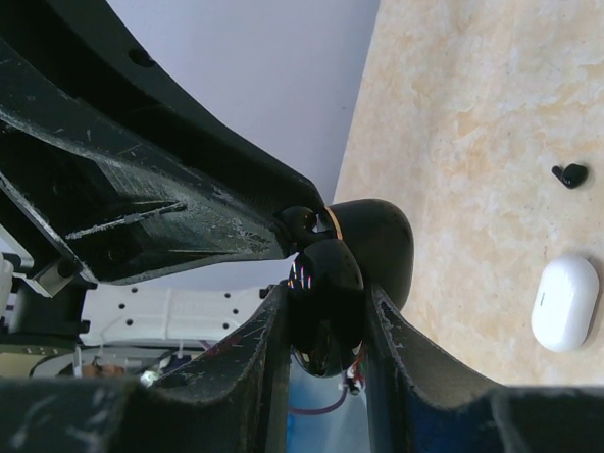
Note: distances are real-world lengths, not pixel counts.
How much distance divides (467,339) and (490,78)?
0.25m

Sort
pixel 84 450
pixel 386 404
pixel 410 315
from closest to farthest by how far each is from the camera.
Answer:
pixel 84 450 → pixel 386 404 → pixel 410 315

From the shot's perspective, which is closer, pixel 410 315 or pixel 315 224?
pixel 315 224

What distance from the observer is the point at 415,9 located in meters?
0.57

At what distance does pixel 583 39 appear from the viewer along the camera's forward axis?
30.7cm

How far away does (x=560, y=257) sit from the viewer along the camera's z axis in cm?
28.8

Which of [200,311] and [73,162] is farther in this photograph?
[200,311]

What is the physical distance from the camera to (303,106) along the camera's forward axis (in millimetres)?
775

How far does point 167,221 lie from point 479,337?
32.4cm

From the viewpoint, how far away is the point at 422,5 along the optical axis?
0.55 metres

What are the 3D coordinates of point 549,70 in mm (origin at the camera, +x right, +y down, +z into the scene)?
(199, -126, 337)

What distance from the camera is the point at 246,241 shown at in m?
0.14

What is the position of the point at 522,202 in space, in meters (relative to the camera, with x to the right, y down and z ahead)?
(0.183, -0.020, 0.349)

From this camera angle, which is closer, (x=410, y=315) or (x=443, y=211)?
(x=443, y=211)

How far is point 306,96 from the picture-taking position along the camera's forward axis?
770mm

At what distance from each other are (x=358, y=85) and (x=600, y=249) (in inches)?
22.70

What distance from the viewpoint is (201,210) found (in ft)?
0.46

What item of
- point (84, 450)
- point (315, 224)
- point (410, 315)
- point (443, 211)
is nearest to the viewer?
point (84, 450)

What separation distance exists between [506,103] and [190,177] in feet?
1.12

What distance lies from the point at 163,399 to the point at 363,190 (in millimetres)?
637

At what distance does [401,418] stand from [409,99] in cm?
54.5

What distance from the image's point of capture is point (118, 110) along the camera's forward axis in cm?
15.6

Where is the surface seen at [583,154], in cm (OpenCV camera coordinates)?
(20.2, -5.2, 29.8)
